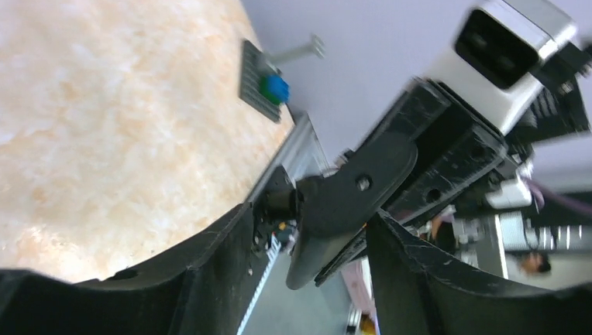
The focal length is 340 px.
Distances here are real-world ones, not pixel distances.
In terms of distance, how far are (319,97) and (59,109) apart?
1.899 feet

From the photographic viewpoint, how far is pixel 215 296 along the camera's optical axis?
0.313 ft

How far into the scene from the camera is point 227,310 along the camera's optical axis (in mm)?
110

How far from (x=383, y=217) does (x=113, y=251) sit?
1.151 ft

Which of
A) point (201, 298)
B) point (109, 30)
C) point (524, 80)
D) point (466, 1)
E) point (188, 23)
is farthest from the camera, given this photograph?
point (466, 1)

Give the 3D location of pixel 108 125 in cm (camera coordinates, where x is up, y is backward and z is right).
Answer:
(4.8, -39.2, -21.6)

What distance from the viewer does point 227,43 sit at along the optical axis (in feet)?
2.02

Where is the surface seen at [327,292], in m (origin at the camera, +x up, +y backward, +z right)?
(-0.307, -0.817, 0.078)

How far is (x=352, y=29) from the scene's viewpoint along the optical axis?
0.70 m

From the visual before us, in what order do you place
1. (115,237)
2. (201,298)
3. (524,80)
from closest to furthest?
1. (201,298)
2. (524,80)
3. (115,237)

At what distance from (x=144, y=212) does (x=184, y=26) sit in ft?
0.97

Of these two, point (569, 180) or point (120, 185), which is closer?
point (120, 185)

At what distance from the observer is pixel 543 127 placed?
0.733ft

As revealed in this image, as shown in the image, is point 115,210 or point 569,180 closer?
point 115,210

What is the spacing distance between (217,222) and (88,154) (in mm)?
317

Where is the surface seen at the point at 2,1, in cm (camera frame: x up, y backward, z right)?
(15.5, -32.0, -27.3)

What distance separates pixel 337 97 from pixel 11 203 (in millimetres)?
653

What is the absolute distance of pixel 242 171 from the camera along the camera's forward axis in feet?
1.98

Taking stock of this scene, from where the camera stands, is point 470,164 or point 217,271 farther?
point 470,164

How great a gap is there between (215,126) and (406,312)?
50.7 cm

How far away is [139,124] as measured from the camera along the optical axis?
430 millimetres

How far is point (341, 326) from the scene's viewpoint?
2.822ft

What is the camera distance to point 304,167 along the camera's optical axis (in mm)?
809
